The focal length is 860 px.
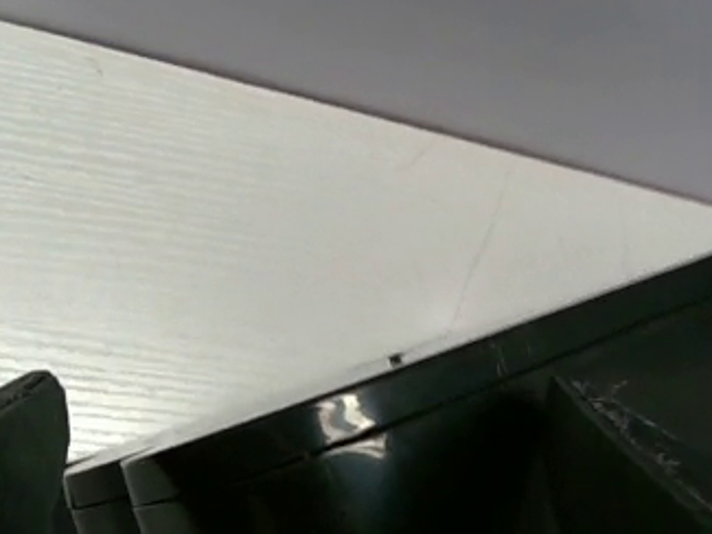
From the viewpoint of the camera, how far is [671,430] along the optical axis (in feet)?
0.556

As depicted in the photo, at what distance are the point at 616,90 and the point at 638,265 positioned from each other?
113mm

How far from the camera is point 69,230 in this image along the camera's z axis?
30.7 centimetres

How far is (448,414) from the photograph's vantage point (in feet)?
0.492

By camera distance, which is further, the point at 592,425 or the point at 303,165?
the point at 303,165

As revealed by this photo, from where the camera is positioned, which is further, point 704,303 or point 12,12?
point 12,12

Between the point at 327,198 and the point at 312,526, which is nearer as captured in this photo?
the point at 312,526

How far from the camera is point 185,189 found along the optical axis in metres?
0.333

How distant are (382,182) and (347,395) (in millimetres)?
243

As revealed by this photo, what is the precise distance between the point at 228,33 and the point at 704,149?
23.9 cm

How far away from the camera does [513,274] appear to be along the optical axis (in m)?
0.404

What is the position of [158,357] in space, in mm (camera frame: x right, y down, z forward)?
(-72, 33, 311)

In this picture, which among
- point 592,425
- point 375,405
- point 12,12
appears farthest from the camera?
point 12,12

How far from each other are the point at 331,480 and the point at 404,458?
0.013 meters

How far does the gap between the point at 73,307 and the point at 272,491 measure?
0.183 metres

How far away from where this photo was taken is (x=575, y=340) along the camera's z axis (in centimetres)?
16.5

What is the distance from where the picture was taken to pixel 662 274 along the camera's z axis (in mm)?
181

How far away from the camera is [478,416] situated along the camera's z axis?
0.152 m

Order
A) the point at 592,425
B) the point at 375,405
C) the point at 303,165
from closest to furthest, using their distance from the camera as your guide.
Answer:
the point at 592,425
the point at 375,405
the point at 303,165

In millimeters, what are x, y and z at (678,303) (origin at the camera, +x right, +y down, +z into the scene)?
(67, 8, 180)

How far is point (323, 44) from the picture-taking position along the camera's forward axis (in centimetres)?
33.6

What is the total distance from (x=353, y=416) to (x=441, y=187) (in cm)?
26.2

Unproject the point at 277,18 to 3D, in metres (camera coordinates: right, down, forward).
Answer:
(-0.029, -0.092, 0.320)
